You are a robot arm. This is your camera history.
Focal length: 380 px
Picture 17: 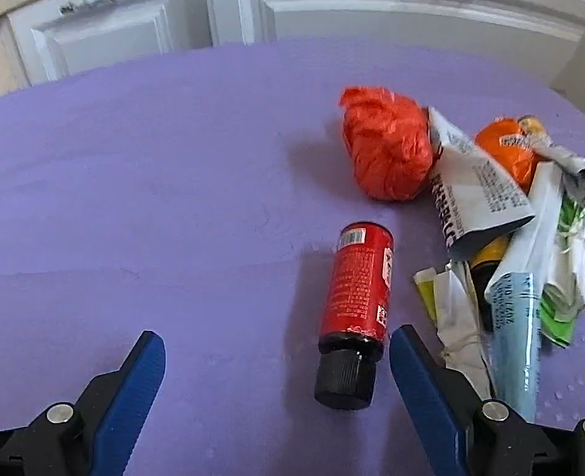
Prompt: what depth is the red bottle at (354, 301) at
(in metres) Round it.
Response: Around 0.13 metres.

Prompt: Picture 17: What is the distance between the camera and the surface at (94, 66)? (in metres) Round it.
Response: I'd estimate 0.55 metres.

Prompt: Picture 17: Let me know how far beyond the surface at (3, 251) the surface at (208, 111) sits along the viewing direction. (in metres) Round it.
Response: That's about 0.09 metres.

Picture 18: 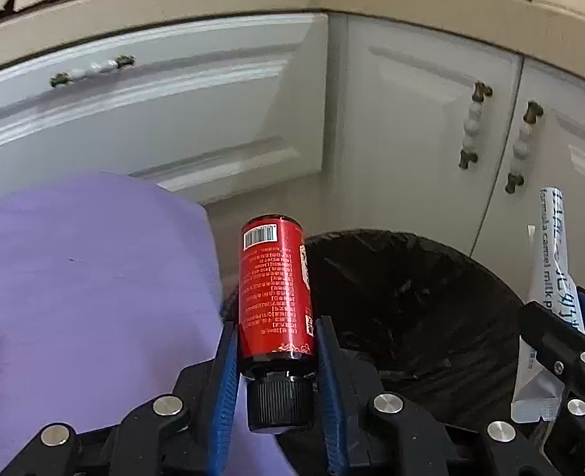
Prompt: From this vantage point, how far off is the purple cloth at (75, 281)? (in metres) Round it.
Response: It's about 0.20 metres away.

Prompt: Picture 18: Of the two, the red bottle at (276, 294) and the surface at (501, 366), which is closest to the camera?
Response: That would be the red bottle at (276, 294).

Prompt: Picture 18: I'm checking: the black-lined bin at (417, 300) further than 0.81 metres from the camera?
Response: no

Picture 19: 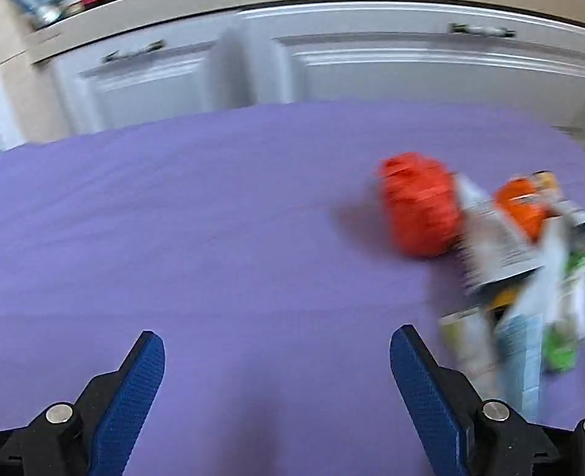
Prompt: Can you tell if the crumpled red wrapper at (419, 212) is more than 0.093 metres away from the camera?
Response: yes

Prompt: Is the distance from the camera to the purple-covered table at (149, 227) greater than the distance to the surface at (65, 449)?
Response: yes

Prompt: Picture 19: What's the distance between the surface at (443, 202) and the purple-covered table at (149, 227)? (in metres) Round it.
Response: Around 0.20 metres.

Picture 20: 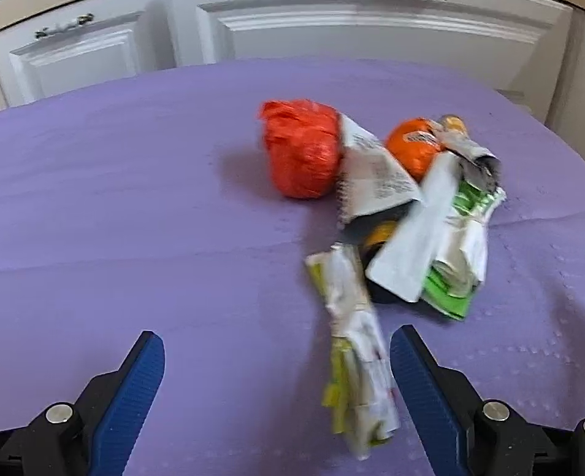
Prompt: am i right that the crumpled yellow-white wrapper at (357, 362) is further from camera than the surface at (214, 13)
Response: no

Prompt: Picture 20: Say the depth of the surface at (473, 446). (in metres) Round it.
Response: Maybe 0.07 metres.

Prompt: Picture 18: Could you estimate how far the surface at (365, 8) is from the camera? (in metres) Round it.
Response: It's 0.49 metres away.

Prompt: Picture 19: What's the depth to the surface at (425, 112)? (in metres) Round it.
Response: It's roughly 0.37 metres from the lens.

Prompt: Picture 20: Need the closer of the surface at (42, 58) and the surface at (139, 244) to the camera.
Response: It looks like the surface at (139, 244) is nearer.

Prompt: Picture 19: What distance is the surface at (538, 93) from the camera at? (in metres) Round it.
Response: Approximately 0.55 metres.

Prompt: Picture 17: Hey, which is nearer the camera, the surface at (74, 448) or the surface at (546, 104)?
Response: It's the surface at (74, 448).

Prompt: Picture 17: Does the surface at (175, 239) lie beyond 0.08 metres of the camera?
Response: yes

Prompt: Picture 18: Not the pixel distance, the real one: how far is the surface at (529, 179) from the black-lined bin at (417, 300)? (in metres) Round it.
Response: My estimate is 0.21 metres.

